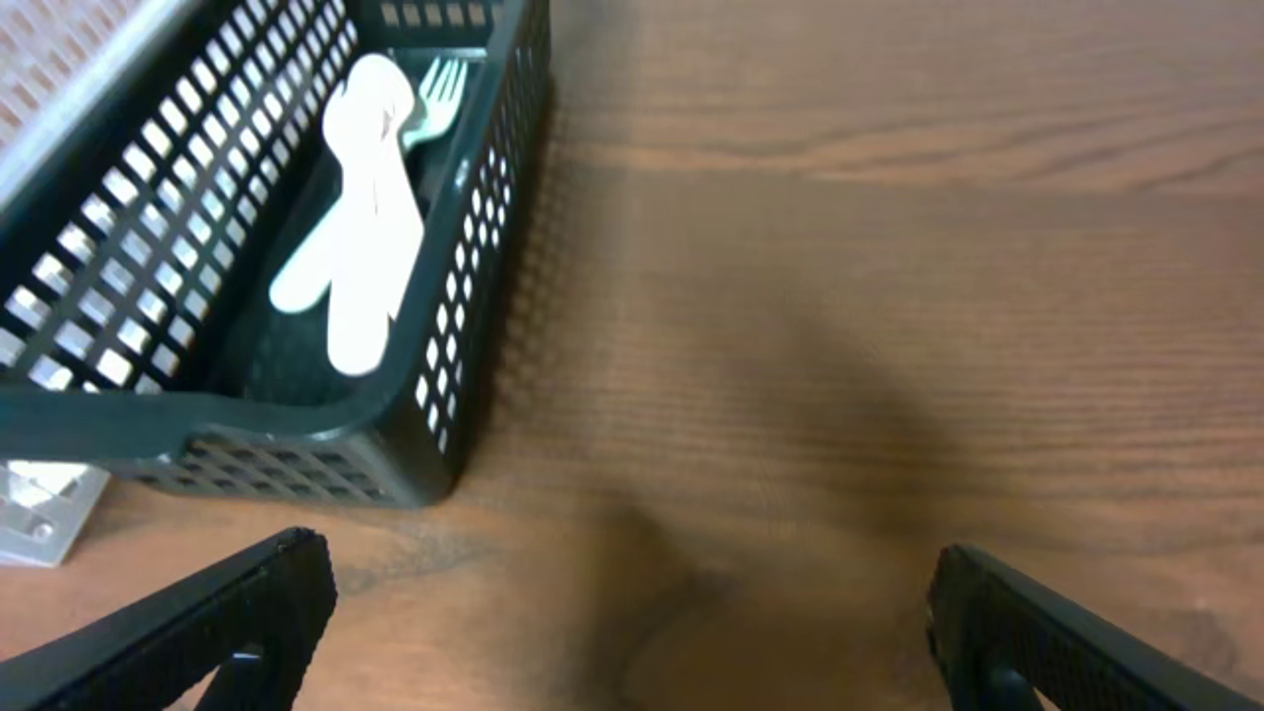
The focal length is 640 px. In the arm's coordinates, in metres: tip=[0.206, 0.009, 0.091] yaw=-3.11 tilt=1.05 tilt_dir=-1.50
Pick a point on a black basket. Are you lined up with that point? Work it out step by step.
Black basket: pixel (103, 364)
Where the gripper would land if it went straight down: (651, 691)
Error right in the picture ~ -0.167 m
Error up in the picture ~ 0.084 m
Picture right, in the arm's axes = (cos(yaw), sin(yaw)) = (cos(-3.11), sin(-3.11)) = (-1.000, -0.032)
Picture up, in the arm's axes = (-sin(yaw), cos(yaw)) = (0.032, -1.000)
Move = error right * picture right + error up * picture up = -0.167 * (-1.000, -0.032) + 0.084 * (0.032, -1.000) = (0.170, -0.079) m
Goal = tip + move = (0.206, 0.009) + (0.170, -0.079) = (0.376, -0.070) m
Distance to move = sqrt(0.170**2 + (-0.079)**2) = 0.187 m
Lined up (within 0.02 m)? 0.187 >= 0.02, so no
